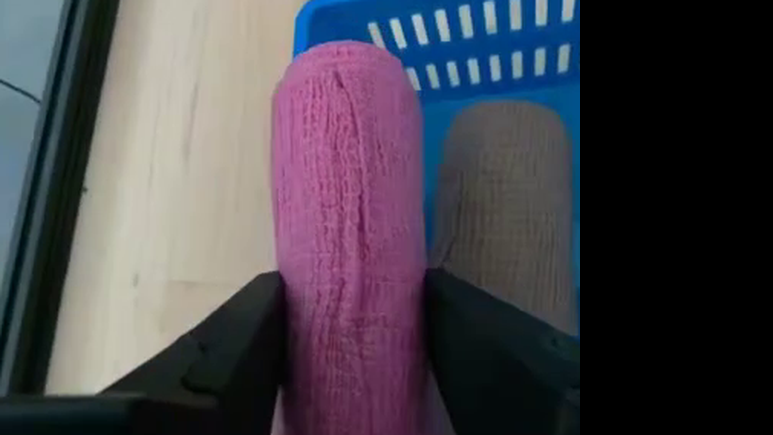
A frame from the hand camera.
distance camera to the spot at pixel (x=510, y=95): 7 in
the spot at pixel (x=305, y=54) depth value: 4 in
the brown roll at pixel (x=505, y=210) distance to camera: 5 in
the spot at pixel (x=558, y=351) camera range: 3 in
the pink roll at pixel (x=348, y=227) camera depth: 4 in
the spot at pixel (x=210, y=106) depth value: 9 in
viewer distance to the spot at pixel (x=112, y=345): 9 in
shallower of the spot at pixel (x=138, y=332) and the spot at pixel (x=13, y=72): the spot at pixel (x=138, y=332)
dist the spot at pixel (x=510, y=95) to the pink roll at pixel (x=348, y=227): 4 in
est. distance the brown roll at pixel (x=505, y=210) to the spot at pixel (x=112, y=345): 7 in
